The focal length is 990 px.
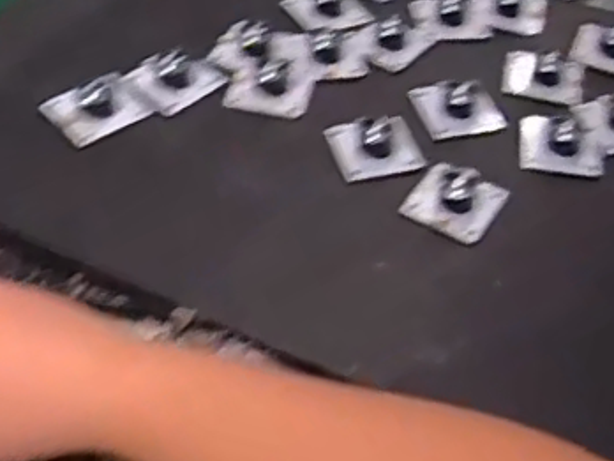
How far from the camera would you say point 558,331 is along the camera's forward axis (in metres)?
0.496

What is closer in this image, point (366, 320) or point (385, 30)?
point (366, 320)

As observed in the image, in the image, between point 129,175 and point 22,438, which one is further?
point 129,175

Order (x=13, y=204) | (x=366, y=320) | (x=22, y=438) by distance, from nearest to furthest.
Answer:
(x=22, y=438) → (x=366, y=320) → (x=13, y=204)

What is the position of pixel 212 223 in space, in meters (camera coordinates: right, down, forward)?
(-0.048, -0.004, 0.506)

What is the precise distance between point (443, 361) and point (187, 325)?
0.119 metres

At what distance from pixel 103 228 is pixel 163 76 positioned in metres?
0.108

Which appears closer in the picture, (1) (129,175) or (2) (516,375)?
(2) (516,375)

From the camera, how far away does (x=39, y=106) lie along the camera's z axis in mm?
554

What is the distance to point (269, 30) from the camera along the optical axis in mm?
611

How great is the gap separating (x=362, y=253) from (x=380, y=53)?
168mm

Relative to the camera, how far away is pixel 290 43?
604mm

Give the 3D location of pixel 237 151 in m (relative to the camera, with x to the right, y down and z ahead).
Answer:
(-0.038, -0.044, 0.542)

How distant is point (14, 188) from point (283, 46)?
0.608ft

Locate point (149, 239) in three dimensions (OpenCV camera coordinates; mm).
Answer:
(-79, 4, 502)

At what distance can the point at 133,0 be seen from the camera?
64.5cm

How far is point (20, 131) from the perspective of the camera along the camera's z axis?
54.0 centimetres

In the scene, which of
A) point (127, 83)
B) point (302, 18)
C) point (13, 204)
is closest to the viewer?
point (13, 204)

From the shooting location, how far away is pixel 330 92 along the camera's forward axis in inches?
23.02

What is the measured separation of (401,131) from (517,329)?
5.29 inches

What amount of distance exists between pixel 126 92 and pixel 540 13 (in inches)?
11.07

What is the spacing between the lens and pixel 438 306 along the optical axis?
0.472 metres

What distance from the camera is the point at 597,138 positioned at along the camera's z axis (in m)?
0.561
